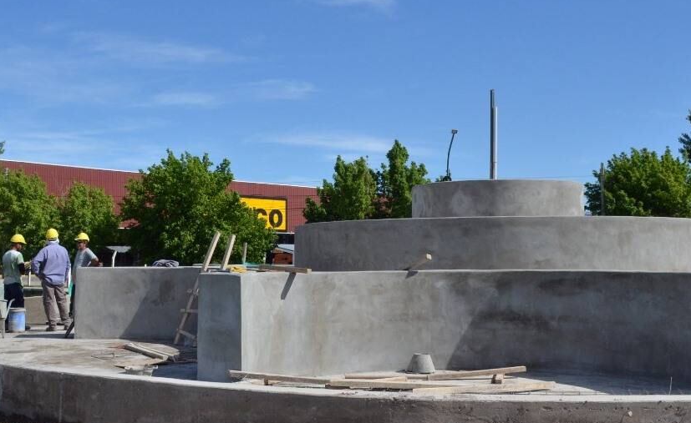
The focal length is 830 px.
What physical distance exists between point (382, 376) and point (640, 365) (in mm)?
2852

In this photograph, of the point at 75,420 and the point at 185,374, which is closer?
the point at 75,420

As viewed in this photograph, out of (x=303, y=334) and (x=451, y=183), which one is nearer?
(x=303, y=334)

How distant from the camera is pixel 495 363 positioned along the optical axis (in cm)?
938

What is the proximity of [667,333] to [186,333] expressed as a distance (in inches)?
228

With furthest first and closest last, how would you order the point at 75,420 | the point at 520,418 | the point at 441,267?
the point at 441,267
the point at 75,420
the point at 520,418

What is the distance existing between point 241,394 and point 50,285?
7.24 meters

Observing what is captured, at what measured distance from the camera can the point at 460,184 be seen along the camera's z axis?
36.9 feet

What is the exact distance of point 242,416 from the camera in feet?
21.0

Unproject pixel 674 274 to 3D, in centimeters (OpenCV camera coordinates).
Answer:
(341, 66, 854)

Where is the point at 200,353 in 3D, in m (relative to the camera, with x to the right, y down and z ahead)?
(-1.44, 1.41, 8.22)

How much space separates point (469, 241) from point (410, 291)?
1234mm

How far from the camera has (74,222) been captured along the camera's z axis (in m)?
38.9

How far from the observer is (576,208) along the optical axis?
1138cm

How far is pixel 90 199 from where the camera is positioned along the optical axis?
4078cm

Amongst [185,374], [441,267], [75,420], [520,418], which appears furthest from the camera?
[441,267]

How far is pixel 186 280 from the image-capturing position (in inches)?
462

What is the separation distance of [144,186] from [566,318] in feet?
89.1

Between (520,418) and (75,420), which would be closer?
(520,418)

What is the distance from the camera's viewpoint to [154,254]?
3398 centimetres

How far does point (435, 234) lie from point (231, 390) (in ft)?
14.8

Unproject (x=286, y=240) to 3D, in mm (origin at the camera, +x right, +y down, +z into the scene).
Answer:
(-3868, 1912, 53953)

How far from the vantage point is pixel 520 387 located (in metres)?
7.52
